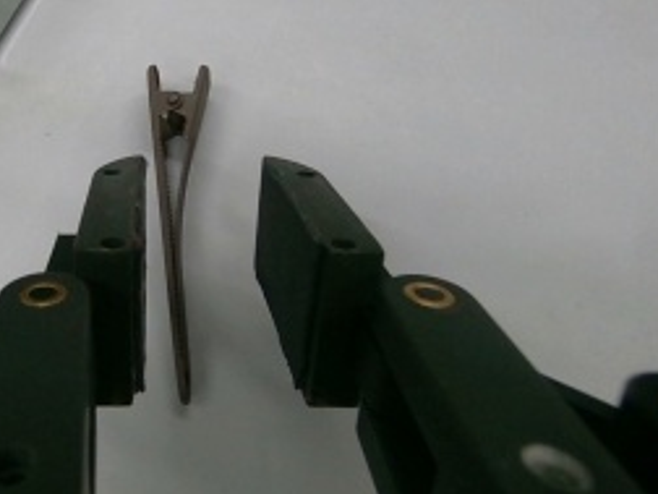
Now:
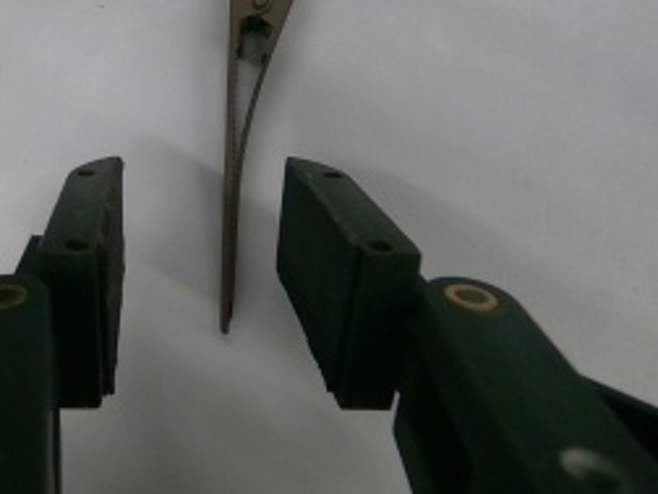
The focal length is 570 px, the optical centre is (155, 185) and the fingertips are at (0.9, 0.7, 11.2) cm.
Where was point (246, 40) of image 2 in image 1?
[171, 143]
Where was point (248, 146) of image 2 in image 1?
[183, 225]
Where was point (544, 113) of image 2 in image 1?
[440, 166]
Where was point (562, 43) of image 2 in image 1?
[435, 112]
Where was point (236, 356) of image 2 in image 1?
[197, 428]
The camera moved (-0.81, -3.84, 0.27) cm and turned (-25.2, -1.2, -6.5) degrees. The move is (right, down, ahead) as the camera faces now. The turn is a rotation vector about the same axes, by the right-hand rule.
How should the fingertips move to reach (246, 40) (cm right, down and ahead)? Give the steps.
Match in image 1: (171, 143)
Lens distortion: small
With the camera's turn undone = (171, 143) rotated by (25.2, 1.2, 6.5) degrees = (207, -133)
Shift in y = -133 - 40 = -173 px
Pixels from centre = -133 - 185 = -318 px
Depth = (focal length × move down - pixels from centre × move ahead) / shift = (570 × (-3.84) - (-318) × 0.27) / (-173) = (-2188.8 - (-85.86)) / (-173) = -2102.94 / (-173) = 12.2 cm
Right of the camera = (x - centre x) × depth / focal length = (246 - 155) × 12.2 / 570 = 1.9 cm
Down from the camera = (y - centre y) × depth / focal length = (40 - 185) × 12.2 / 570 = -3.1 cm
From the fingertips = (right, down, depth) - fingertips = (1.9, -3.1, 12.2) - (0.9, 0.7, 11.2) = (1.0, -3.8, 1.0) cm
Would the fingertips close on that exact spot? no
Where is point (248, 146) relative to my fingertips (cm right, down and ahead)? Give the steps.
Match in image 1: (183, 225)
Lens distortion: small
With the camera's turn undone = (183, 225) rotated by (25.2, 1.2, 6.5) degrees = (208, -31)
Shift in y = -31 - 146 = -177 px
Pixels from centre = -31 - 185 = -216 px
Depth = (focal length × move down - pixels from centre × move ahead) / shift = (570 × (-3.84) - (-216) × 0.27) / (-177) = (-2188.8 - (-58.32)) / (-177) = -2130.48 / (-177) = 12.0 cm
Right of the camera = (x - centre x) × depth / focal length = (248 - 155) × 12.0 / 570 = 2.0 cm
Down from the camera = (y - centre y) × depth / focal length = (146 - 185) × 12.0 / 570 = -0.8 cm
From the fingertips = (right, down, depth) - fingertips = (2.0, -0.8, 12.0) - (0.9, 0.7, 11.2) = (1.1, -1.5, 0.8) cm
Would the fingertips close on that exact spot? maybe
